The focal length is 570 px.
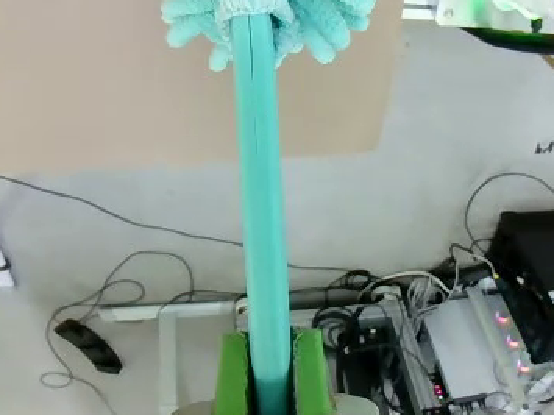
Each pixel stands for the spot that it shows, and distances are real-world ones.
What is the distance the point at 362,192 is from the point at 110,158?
1.283 metres

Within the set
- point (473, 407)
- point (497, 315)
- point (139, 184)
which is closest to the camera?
point (139, 184)

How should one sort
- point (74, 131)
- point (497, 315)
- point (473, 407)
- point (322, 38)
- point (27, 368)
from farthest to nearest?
point (27, 368) > point (497, 315) > point (473, 407) > point (74, 131) > point (322, 38)

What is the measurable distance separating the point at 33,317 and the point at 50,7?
1.801m

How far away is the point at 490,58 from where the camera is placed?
1455 mm

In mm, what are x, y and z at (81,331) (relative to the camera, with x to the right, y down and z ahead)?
(-723, 466, 1997)

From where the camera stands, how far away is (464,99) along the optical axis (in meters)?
1.534

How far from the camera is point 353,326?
6.131 feet

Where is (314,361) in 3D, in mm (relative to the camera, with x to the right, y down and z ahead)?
(9, 36, 130)

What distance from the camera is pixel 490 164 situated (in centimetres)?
170.8

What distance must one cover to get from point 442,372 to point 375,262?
44.1 cm

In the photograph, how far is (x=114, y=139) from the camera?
0.493 m

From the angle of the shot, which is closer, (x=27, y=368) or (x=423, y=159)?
(x=423, y=159)

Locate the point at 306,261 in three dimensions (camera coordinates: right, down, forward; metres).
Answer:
(0.100, 0.179, 1.886)

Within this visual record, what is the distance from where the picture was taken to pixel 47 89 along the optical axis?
1.476 feet

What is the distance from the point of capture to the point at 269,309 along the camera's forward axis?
126mm

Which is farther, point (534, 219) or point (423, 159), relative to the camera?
point (534, 219)

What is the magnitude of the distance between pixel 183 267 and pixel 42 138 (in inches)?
55.69

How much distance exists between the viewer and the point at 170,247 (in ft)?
5.892

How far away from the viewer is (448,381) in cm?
177.9

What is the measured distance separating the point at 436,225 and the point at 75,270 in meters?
1.219

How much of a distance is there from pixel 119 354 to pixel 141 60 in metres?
1.915

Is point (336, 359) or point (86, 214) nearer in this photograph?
point (86, 214)
